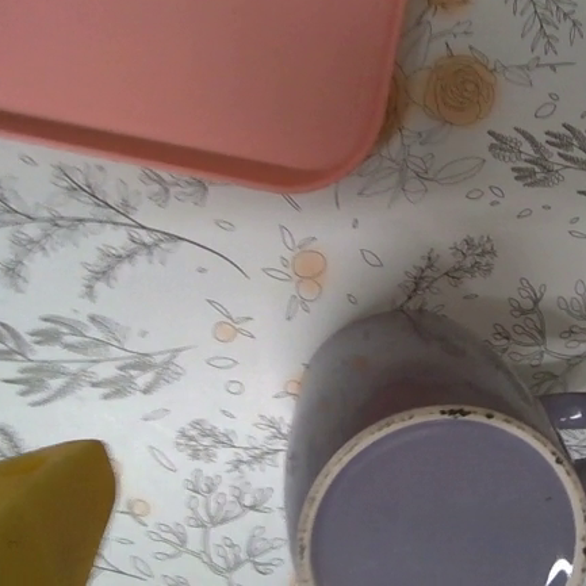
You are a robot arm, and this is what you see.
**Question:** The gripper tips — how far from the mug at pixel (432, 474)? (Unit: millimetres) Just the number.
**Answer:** 40

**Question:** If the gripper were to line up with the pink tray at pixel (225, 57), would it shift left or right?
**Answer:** left

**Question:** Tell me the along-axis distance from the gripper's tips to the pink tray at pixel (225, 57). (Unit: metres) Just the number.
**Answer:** 0.138

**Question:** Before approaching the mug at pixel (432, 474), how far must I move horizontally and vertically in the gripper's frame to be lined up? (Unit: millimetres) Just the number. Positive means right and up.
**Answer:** [16, -28]

